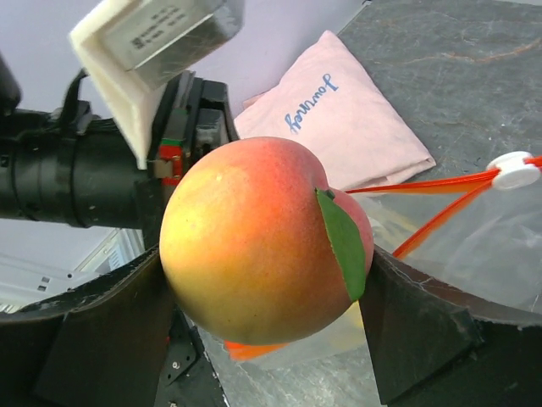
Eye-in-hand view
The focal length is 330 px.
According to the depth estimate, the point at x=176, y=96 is 156mm from the camera.
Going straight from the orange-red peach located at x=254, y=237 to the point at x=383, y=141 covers 419mm.
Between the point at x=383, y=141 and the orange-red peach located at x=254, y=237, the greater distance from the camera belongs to the point at x=383, y=141.
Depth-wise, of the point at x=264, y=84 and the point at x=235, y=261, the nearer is the point at x=235, y=261.
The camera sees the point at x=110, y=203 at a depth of 156mm.
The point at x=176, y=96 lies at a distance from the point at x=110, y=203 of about 60mm.
